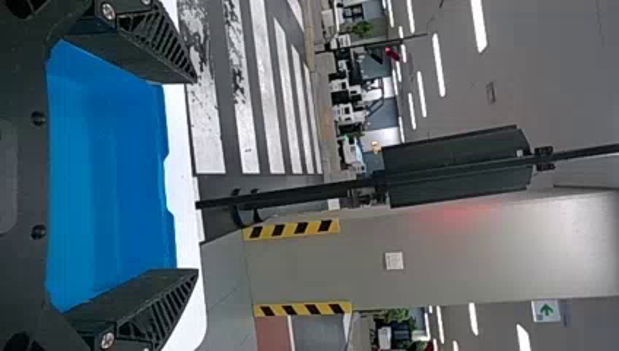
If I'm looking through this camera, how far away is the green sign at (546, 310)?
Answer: approximately 2.954 meters
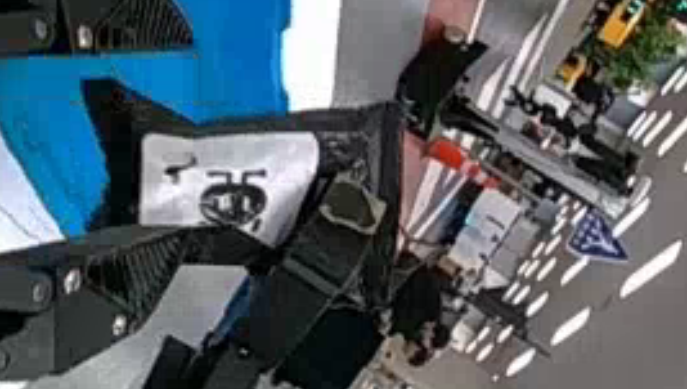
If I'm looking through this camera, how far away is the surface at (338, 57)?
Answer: approximately 2.606 meters
